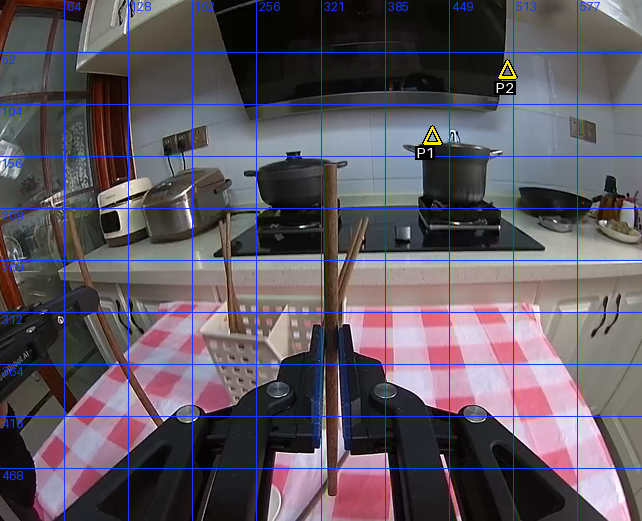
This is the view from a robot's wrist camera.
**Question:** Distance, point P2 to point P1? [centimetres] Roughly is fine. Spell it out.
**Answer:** Forty-six centimetres.

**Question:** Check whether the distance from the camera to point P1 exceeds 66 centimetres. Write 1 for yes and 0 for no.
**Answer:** 1

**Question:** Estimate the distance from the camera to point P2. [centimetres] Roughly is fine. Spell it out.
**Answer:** Seventy-five centimetres.

